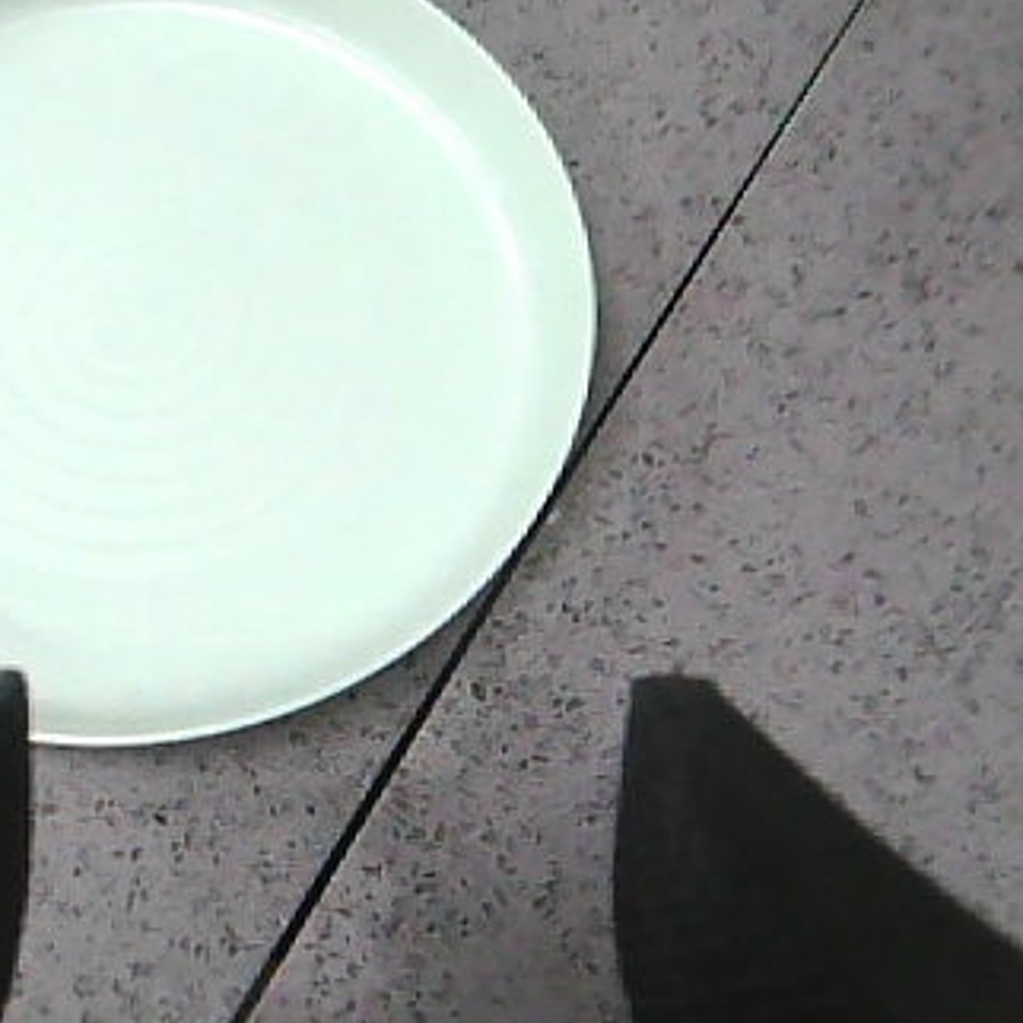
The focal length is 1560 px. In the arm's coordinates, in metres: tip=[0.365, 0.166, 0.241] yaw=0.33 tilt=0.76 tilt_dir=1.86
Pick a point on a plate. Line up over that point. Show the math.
Plate: at (125, 277)
Going straight down, the gripper lands at: (278, 928)
Error right in the image ≈ -0.036 m
Error up in the image ≈ 0.133 m
Image right, in the arm's axes = (cos(yaw), sin(yaw)) = (cos(0.33), sin(0.33)) = (0.946, 0.324)
Image up, in the arm's axes = (-sin(yaw), cos(yaw)) = (-0.324, 0.946)
Move = error right × image right + error up × image up = -0.036 × (0.946, 0.324) + 0.133 × (-0.324, 0.946) = (-0.077, 0.114) m
New position = tip + move = (0.365, 0.166) + (-0.077, 0.114) = (0.288, 0.280) m
Length of the move = √((-0.077)² + 0.114²) = 0.138 m
Lined up before the move (within 0.02 m)? 0.138 ≥ 0.02, so no
